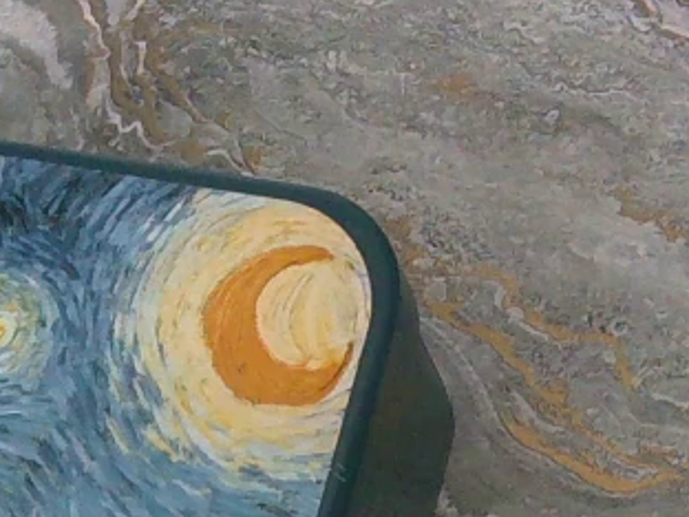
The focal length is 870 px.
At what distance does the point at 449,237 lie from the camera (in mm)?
183

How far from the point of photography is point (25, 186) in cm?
11.5

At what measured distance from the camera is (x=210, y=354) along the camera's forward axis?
10.2 centimetres

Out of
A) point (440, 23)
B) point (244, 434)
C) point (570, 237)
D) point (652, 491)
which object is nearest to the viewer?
point (244, 434)

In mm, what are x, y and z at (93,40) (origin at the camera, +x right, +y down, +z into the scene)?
(-63, -54, 227)

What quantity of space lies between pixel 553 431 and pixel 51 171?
0.101m

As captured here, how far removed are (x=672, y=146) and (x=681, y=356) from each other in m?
0.046

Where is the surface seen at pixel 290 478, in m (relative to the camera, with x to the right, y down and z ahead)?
(-0.006, 0.024, 0.095)

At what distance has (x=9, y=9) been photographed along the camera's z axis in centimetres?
23.7

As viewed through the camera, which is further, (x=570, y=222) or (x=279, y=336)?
(x=570, y=222)

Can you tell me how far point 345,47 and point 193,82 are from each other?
0.038 metres

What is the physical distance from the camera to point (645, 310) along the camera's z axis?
0.167m

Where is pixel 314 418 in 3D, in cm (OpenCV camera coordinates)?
(-0.3, 1.8, 9.7)

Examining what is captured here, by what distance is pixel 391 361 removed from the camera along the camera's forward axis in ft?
0.334

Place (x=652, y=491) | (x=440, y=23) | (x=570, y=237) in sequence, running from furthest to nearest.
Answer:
1. (x=440, y=23)
2. (x=570, y=237)
3. (x=652, y=491)

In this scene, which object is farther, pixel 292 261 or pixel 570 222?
pixel 570 222

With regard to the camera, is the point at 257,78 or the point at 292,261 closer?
the point at 292,261

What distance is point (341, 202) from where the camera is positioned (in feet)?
0.348

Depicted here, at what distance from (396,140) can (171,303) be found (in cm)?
10.1

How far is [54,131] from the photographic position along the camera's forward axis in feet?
0.717

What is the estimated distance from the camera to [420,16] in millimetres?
207

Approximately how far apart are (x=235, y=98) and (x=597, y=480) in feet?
0.394
